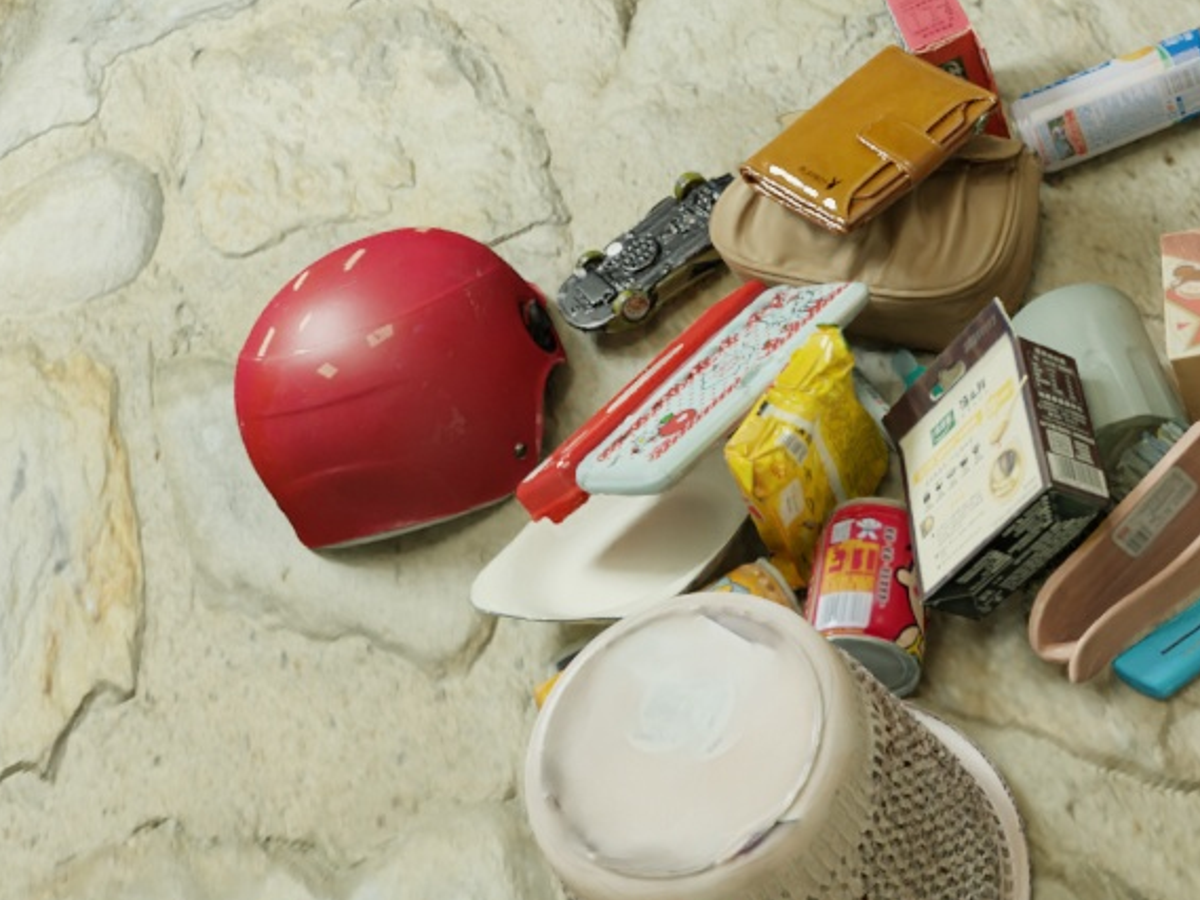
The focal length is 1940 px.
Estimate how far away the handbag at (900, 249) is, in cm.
120.8
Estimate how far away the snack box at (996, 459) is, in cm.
101.7
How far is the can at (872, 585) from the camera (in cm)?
104.5
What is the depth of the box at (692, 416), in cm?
112.6
